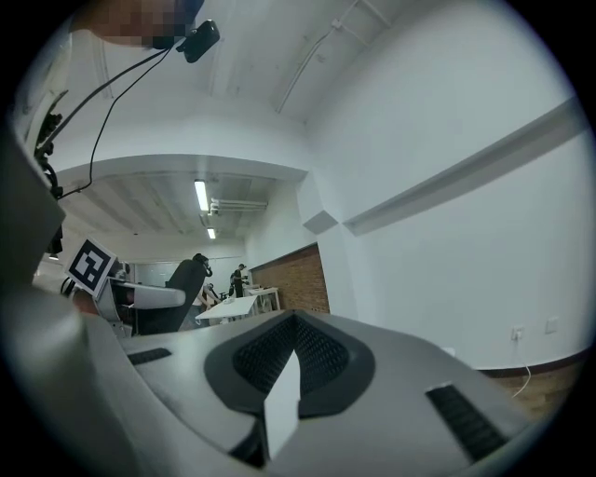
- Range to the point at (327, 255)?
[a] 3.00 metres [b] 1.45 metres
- b
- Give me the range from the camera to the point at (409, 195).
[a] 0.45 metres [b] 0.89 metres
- b
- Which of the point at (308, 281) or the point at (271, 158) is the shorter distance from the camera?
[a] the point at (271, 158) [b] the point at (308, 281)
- a
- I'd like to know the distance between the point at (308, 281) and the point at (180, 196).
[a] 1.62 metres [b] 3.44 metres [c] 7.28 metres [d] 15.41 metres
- b
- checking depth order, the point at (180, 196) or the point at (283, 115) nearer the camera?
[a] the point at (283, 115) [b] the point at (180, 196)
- a
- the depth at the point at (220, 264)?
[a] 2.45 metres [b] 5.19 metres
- b
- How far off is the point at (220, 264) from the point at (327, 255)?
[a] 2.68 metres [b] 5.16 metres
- b
